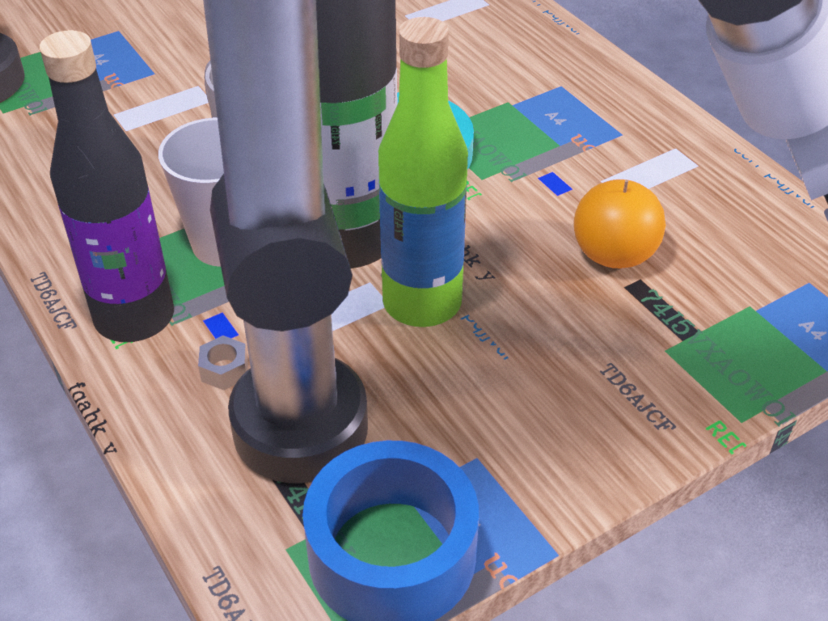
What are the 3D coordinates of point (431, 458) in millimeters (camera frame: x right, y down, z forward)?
(11, 90, 693)

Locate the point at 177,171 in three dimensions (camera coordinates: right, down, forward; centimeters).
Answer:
(-17.9, -10.5, 86.0)

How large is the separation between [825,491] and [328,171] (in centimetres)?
93.8

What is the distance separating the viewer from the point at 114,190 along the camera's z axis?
73.0 centimetres

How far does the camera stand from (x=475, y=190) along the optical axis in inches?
37.21

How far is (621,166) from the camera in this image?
38.08 inches

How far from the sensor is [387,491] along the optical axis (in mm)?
717

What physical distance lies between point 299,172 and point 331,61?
0.187 meters

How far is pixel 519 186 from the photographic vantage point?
949 mm

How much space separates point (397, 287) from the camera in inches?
32.09

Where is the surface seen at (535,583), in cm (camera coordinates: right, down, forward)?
(7.5, 16.9, 70.4)

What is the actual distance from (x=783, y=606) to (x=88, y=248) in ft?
3.153

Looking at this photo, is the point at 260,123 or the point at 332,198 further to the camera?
the point at 332,198

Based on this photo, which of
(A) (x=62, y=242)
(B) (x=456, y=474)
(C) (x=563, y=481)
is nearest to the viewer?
(B) (x=456, y=474)

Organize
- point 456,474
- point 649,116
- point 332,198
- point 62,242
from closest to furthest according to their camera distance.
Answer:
point 456,474 → point 332,198 → point 62,242 → point 649,116

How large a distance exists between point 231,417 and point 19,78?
0.479 meters

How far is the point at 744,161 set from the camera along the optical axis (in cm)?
97.2

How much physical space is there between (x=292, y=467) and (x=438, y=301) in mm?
173

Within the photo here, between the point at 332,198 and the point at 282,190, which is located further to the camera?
the point at 332,198

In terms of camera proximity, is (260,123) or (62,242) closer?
(260,123)

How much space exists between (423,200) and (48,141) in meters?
0.412

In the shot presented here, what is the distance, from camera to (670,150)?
3.222 ft

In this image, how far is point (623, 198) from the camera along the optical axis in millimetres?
840
